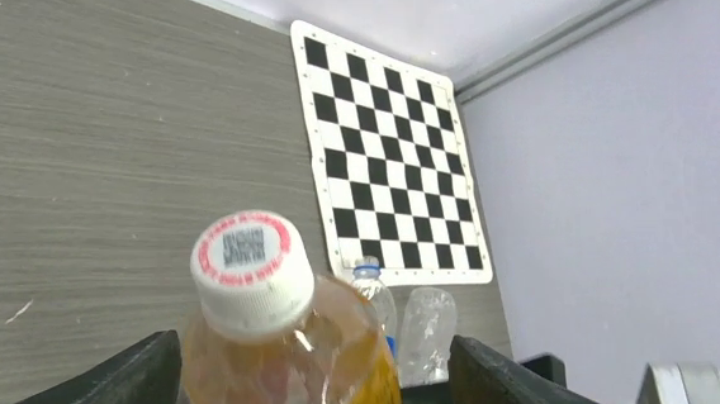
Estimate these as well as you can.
finger-to-white cap at (x=252, y=274) gap (cm) = 2.7
fingertips → the orange bottle at (x=289, y=371) (cm) = 1.4
